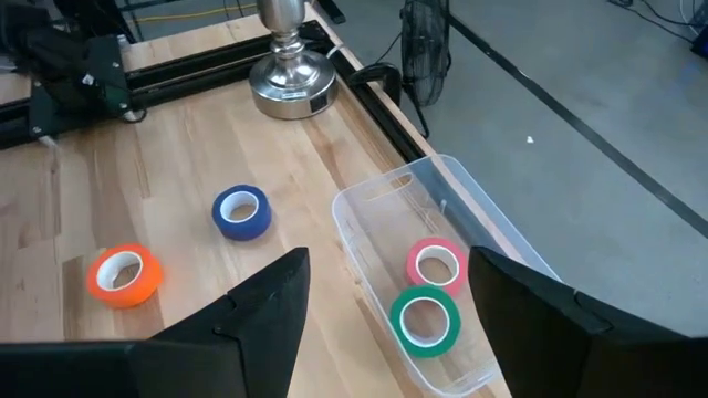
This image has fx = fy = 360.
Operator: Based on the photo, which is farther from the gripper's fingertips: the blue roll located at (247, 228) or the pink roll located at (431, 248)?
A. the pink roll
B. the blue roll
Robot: B
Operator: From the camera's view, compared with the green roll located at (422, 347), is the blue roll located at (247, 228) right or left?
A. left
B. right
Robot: A
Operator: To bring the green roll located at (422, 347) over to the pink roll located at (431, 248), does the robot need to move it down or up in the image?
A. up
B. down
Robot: A
